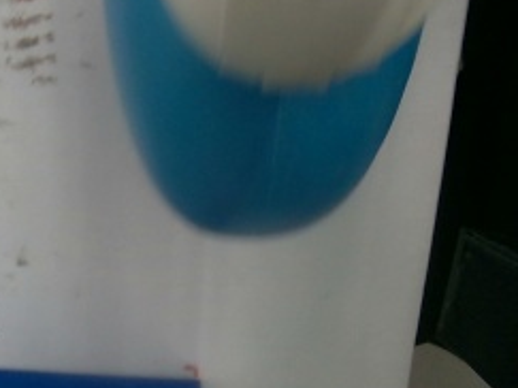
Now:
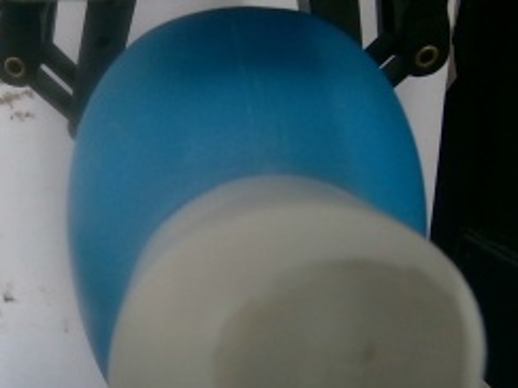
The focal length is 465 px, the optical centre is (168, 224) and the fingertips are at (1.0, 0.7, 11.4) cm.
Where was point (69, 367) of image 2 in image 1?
[79, 332]
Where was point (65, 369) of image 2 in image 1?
[75, 334]
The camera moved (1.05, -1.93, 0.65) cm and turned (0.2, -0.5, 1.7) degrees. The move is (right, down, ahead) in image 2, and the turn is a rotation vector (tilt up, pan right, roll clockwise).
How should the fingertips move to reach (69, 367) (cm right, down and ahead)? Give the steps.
Same point in image 1: (79, 332)
Lens distortion: small
Without the rotation = (79, 332) rotated by (-0.2, 0.5, -1.7) degrees = (86, 336)
Shift in y = 336 − 367 = -31 px
Pixels from centre = 336 − 224 = 112 px
Depth = (focal length × move down − pixels from centre × move ahead) ÷ shift = (465 × (-1.93) − 112 × 0.65) ÷ (-31) = (-897.45 − 72.8) ÷ (-31) = -970.25 ÷ (-31) = 31.3 cm
Right of the camera = (x − centre x) × depth ÷ focal length = (69 − 168) × 31.3 ÷ 465 = -6.7 cm
Down from the camera = (y − centre y) × depth ÷ focal length = (367 − 224) × 31.3 ÷ 465 = 9.6 cm
Offset = (right, down, depth) − fingertips = (-6.7, 9.6, 31.3) − (1.0, 0.7, 11.4) = (-7.7, 8.9, 19.9) cm
Between the fingers? no
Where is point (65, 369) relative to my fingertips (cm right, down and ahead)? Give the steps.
Same point in image 1: (75, 334)
Lens distortion: small
Without the rotation = (75, 334) rotated by (-0.2, 0.5, -1.7) degrees = (82, 338)
Shift in y = 338 − 369 = -31 px
Pixels from centre = 338 − 224 = 114 px
Depth = (focal length × move down − pixels from centre × move ahead) ÷ shift = (465 × (-1.93) − 114 × 0.65) ÷ (-31) = (-897.45 − 74.1) ÷ (-31) = -971.55 ÷ (-31) = 31.3 cm
Right of the camera = (x − centre x) × depth ÷ focal length = (65 − 168) × 31.3 ÷ 465 = -6.9 cm
Down from the camera = (y − centre y) × depth ÷ focal length = (369 − 224) × 31.3 ÷ 465 = 9.8 cm
Offset = (right, down, depth) − fingertips = (-6.9, 9.8, 31.3) − (1.0, 0.7, 11.4) = (-7.9, 9.1, 19.9) cm
Between the fingers? no
